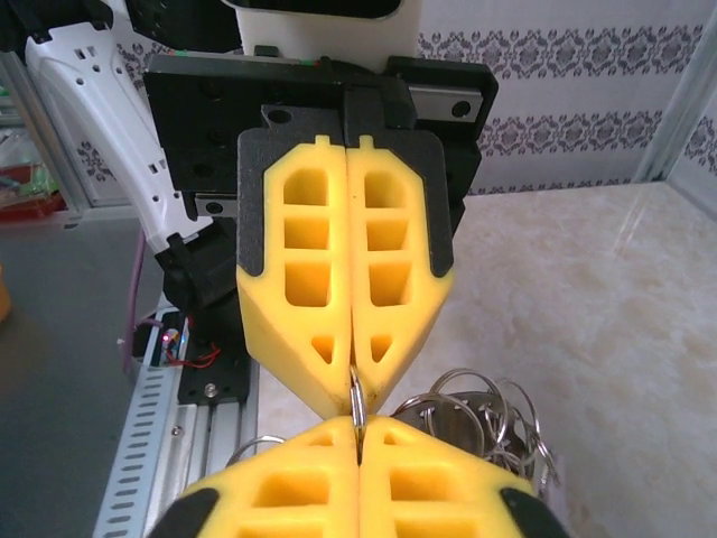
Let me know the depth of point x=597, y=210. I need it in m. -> 0.711 metres.
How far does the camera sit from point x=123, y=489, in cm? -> 38.3 centimetres.
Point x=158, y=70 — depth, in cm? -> 10.9 centimetres.
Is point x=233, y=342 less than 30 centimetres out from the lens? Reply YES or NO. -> NO.
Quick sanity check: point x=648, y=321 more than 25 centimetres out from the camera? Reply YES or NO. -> YES.
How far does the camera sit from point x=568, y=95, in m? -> 0.722 metres.
